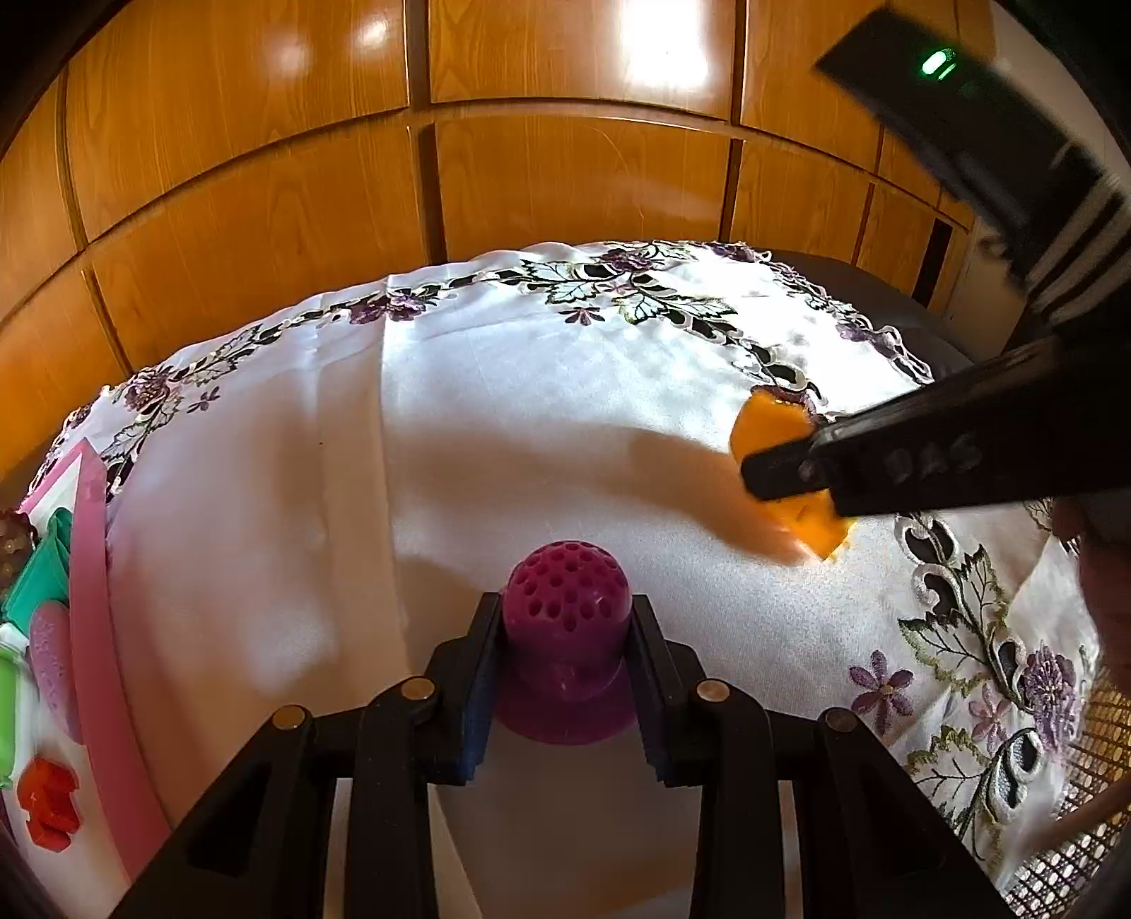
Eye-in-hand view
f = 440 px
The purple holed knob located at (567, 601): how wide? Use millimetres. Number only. 27
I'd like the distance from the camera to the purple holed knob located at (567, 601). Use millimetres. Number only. 94
